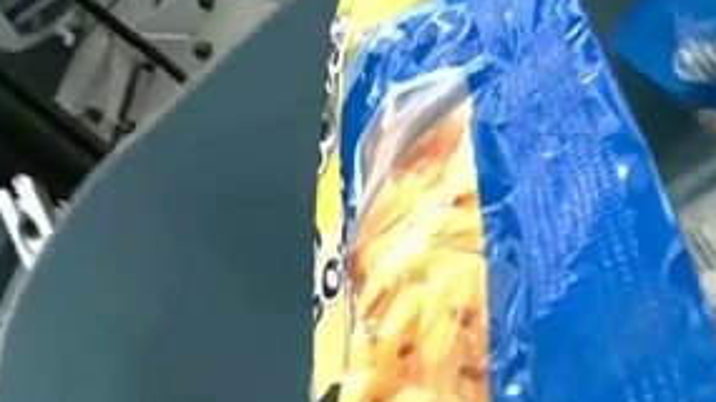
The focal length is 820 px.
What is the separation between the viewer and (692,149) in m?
0.22

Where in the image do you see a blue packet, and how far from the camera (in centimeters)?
(516,310), 6.5 centimeters

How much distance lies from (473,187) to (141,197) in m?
0.16

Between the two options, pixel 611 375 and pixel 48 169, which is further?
pixel 48 169

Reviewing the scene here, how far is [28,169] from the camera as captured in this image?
11.37 inches

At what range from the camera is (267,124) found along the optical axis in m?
0.22

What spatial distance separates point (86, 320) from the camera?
0.21 metres

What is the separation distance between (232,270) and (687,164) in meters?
0.13

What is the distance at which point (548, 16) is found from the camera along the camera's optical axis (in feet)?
0.28

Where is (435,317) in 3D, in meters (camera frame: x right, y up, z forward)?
(0.007, -0.010, 0.069)

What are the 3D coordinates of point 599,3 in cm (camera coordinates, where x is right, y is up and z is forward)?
(6.5, 5.2, 22.2)

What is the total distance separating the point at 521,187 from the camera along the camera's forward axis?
7.4 cm

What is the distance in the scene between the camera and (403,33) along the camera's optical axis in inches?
4.04

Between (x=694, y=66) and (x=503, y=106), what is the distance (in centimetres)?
10.7

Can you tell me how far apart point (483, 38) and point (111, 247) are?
0.502 ft

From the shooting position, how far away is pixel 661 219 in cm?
6.4

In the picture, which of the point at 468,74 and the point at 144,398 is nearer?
the point at 468,74
